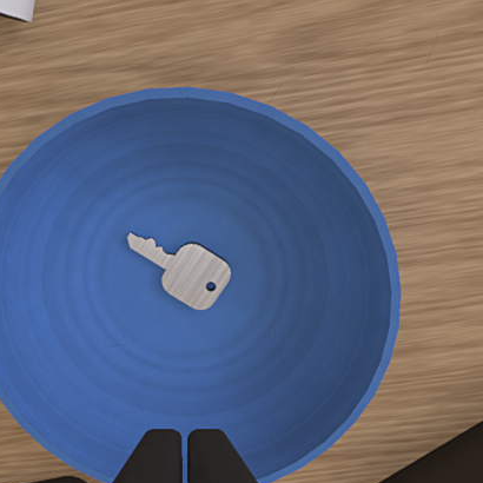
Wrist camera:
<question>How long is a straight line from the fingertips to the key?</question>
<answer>10.7 cm.</answer>
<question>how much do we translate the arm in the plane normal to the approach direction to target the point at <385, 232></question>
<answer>Right by 6.2 cm and up by 3.2 cm.</answer>
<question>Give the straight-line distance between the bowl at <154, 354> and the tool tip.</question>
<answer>11.4 cm.</answer>
